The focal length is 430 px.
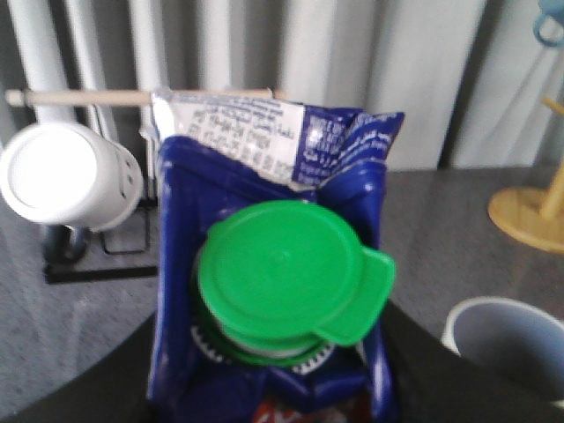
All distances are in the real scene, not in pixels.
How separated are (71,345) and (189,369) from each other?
1.198ft

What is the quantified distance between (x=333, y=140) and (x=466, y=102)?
55.8cm

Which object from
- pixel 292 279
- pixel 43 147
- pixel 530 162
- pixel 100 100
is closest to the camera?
pixel 292 279

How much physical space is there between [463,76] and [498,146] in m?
0.136

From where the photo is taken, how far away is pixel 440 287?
0.442 m

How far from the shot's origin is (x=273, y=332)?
0.221 ft

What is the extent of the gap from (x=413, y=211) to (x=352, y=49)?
219 millimetres

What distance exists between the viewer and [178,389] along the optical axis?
2.78 inches

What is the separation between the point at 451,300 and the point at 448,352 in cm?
38.6

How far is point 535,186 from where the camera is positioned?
23.86 inches

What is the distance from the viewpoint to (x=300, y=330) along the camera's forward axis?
6.8 centimetres

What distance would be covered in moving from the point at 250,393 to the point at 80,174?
0.317 meters

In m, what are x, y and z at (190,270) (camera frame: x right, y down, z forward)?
(-0.016, 0.014, 0.077)

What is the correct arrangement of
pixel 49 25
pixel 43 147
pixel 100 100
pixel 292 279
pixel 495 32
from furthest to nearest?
1. pixel 495 32
2. pixel 49 25
3. pixel 100 100
4. pixel 43 147
5. pixel 292 279

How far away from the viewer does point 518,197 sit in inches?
22.76

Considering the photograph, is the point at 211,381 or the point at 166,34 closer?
the point at 211,381

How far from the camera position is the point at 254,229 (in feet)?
0.255

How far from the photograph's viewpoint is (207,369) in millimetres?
76

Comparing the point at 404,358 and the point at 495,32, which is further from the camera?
the point at 495,32

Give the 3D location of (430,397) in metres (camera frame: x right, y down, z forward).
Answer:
(0.022, 0.030, 0.063)

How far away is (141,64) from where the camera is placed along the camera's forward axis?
1.591 feet

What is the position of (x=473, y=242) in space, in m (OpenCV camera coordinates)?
(0.221, 0.059, 0.503)

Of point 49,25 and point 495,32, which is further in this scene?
point 495,32
